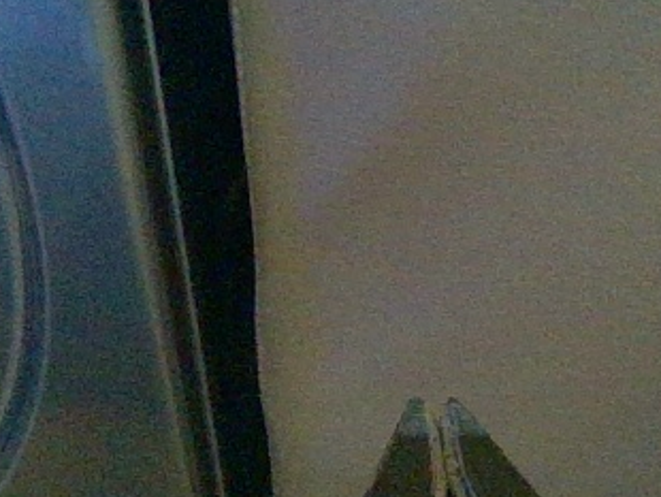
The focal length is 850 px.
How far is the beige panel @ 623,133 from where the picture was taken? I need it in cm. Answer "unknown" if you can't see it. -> 28.3
